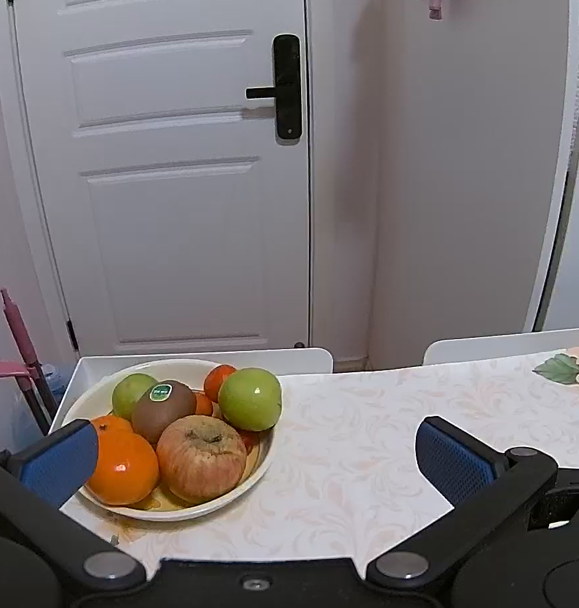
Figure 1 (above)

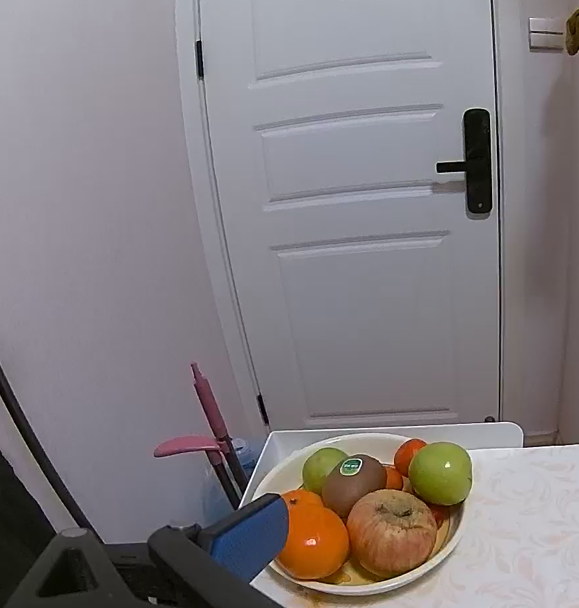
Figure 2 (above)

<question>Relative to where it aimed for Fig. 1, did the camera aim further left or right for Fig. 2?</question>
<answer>left</answer>
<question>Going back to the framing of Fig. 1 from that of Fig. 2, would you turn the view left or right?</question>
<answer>right</answer>
